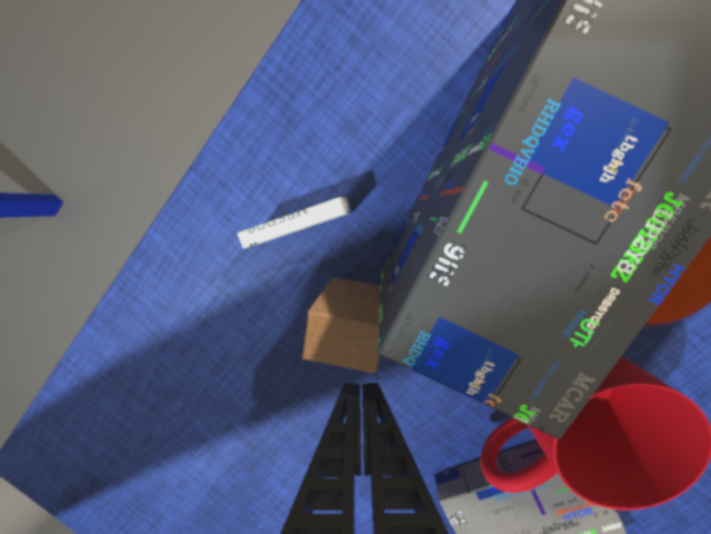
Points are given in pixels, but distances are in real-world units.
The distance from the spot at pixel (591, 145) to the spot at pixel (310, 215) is 13 cm.
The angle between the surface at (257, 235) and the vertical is 90 deg.
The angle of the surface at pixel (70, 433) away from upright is 90 deg.
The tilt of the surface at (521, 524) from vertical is 90 deg.
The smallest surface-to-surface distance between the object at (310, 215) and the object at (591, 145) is 4 cm.
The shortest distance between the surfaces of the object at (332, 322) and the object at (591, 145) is 1 cm.
